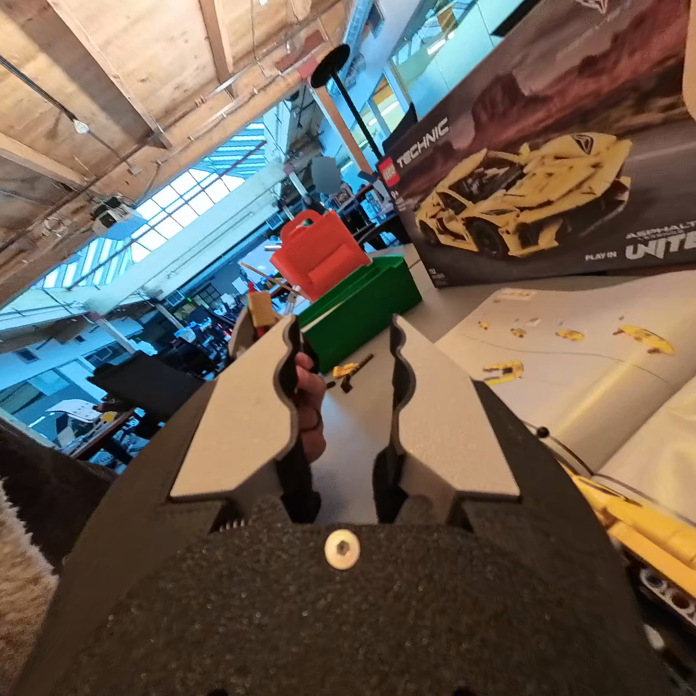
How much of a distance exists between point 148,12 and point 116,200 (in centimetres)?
204.6

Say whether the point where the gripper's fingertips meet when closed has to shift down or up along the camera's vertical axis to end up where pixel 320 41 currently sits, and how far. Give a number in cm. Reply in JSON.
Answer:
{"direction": "up", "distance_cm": 448.8}

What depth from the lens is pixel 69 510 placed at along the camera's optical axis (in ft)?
0.911

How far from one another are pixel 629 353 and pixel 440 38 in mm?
6026

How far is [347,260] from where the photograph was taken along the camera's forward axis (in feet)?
3.684

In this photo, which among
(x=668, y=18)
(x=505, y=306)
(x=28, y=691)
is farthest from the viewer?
(x=505, y=306)

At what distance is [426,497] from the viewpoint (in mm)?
60

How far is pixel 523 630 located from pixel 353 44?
6.101 meters

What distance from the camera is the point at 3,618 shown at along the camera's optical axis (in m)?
0.204

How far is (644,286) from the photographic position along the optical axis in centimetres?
25.7

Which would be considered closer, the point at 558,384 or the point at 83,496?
the point at 558,384

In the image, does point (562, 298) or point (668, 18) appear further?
point (562, 298)

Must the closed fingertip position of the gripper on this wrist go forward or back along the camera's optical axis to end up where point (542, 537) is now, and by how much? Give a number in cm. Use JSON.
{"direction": "back", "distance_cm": 9.8}

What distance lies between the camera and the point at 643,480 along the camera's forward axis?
169mm

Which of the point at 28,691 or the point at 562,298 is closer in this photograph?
the point at 28,691

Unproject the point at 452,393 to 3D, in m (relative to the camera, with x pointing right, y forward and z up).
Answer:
(0.031, 0.088, -0.014)

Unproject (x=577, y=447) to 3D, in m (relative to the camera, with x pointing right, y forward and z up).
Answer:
(0.153, 0.195, -0.066)

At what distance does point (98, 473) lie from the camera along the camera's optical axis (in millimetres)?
332

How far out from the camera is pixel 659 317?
0.724 ft

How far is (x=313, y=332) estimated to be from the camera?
22.43 inches

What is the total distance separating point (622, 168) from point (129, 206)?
5.413m

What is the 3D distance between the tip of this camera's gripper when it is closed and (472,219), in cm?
37.8

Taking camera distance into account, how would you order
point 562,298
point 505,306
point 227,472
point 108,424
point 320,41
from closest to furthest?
point 227,472 → point 562,298 → point 505,306 → point 108,424 → point 320,41

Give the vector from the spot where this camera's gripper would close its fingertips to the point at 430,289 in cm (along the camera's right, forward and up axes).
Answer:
(17.8, 47.8, 11.2)

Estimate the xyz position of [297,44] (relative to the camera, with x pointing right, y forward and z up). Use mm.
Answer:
(-732, 4194, 4356)

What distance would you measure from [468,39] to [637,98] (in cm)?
532.0

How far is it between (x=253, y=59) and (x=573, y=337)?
567.9 cm
